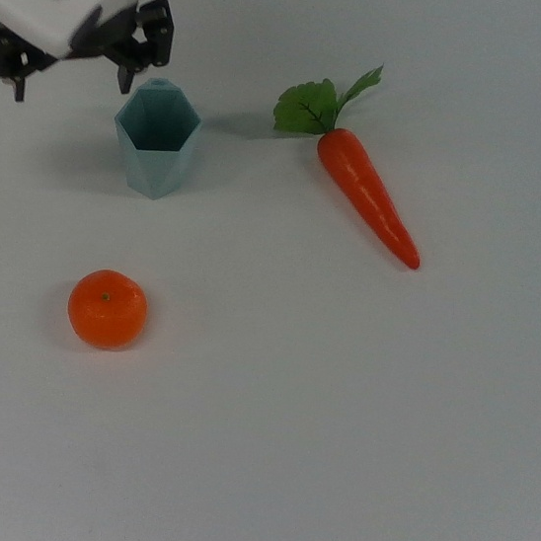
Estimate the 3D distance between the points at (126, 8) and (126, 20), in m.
0.018
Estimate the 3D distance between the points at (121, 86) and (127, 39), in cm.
4.7
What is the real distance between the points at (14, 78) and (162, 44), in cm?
12.3
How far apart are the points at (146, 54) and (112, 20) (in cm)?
10.9
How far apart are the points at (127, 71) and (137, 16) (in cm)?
6.4
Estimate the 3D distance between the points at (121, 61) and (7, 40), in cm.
9.8
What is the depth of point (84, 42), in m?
0.644
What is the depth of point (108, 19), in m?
0.623
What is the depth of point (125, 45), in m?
0.714
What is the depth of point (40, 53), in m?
0.688
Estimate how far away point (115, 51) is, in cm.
69.7
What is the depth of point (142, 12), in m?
0.688
